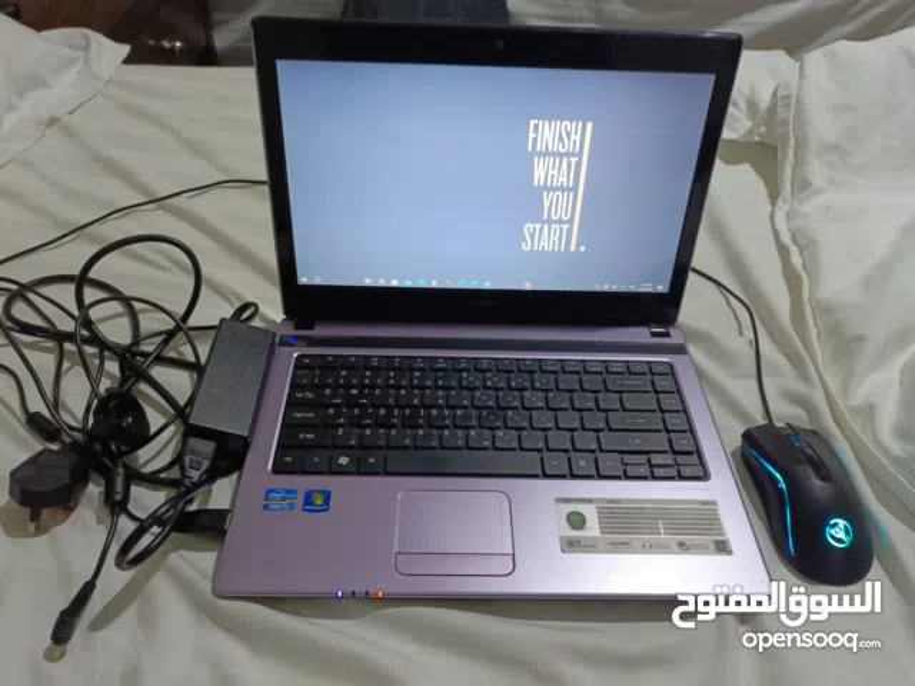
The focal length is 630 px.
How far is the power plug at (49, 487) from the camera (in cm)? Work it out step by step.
Endpoints: (18, 506), (85, 456)
Physical span ≈ 5.7 cm
Span in pixels = √((85 − 18)² + (506 − 456)²) = 84 px
Depth = focal length × physical span ÷ span in pixels = 630 × 5.7 ÷ 84 = 42.8 cm
